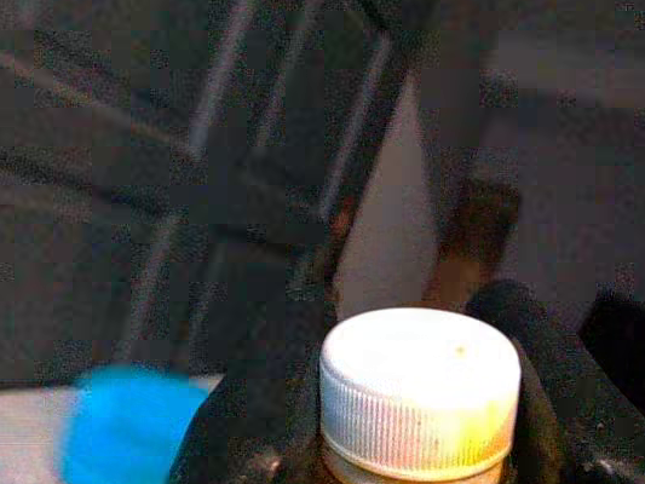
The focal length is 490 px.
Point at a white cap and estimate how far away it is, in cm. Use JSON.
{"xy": [420, 381], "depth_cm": 6.0}
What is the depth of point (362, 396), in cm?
6.0
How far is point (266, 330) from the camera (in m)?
0.075
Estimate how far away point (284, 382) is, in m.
0.064
